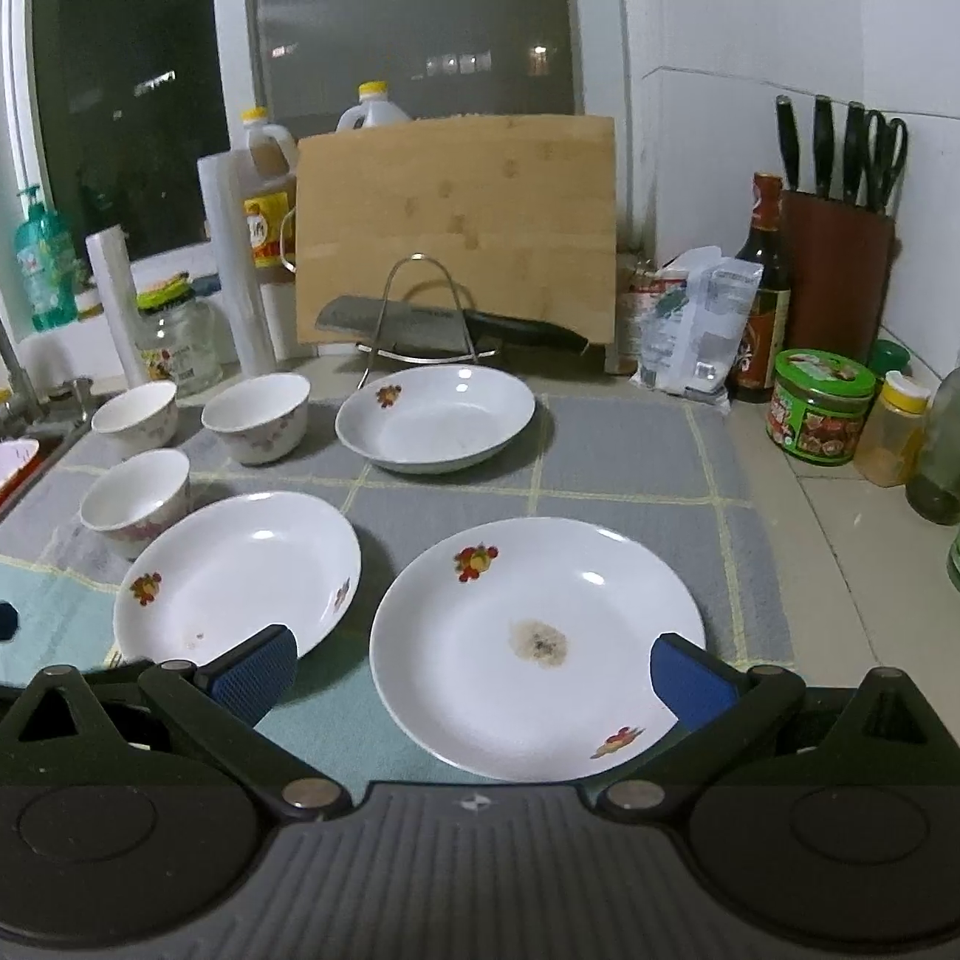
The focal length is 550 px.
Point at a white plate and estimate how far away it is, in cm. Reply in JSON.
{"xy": [447, 418], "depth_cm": 52.1}
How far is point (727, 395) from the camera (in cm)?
53.4
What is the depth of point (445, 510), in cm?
42.1
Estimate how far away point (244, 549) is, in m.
0.386
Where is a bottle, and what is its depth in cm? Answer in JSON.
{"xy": [762, 341], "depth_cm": 48.3}
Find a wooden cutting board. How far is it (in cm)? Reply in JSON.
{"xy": [512, 201], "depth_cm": 50.2}
